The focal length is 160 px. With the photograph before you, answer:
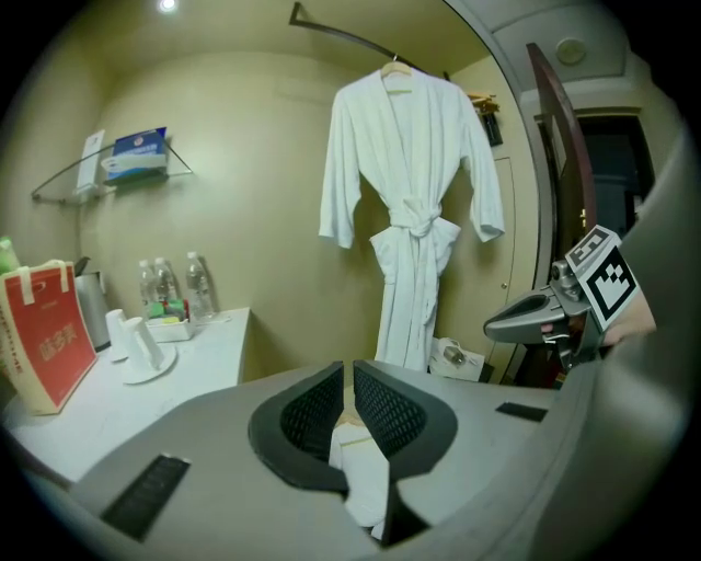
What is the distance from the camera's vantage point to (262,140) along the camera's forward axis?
444 millimetres

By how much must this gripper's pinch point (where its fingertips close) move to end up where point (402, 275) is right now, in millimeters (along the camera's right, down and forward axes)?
(146, -64, 346)

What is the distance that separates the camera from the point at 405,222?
1.391 ft

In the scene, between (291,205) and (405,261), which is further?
(291,205)

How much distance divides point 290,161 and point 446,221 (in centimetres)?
55.5

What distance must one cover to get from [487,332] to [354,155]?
528 mm

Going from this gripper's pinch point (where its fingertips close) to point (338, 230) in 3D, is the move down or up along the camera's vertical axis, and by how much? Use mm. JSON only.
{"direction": "up", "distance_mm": 195}

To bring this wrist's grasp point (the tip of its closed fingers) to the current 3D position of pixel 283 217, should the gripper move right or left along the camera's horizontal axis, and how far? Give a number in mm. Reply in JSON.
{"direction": "left", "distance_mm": 235}

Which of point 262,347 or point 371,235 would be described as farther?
point 371,235

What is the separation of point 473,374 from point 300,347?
0.79 meters

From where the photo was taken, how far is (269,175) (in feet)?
1.60

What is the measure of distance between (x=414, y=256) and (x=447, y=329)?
2.094 feet

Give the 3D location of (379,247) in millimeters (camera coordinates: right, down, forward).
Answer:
(91, -94, 473)

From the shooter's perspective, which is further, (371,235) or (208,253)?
(371,235)

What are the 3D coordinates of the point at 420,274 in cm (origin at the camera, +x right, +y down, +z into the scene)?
(19.9, -1.3, 43.8)

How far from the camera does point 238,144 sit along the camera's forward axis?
16.16 inches

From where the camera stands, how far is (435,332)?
90.6cm

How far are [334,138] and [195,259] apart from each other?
562 mm

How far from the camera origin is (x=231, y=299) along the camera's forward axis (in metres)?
0.51

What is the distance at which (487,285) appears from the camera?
61.8cm

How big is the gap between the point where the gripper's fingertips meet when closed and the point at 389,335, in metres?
0.44

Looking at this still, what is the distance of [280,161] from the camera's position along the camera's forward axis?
0.49m

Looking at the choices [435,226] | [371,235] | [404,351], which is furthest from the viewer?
[371,235]

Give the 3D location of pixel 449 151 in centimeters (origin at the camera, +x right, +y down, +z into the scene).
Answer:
(29.2, -36.9, 36.3)

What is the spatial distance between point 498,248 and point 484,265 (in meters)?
0.10

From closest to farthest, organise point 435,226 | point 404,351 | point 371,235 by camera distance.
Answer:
point 435,226 → point 404,351 → point 371,235

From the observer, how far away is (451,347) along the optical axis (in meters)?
0.71
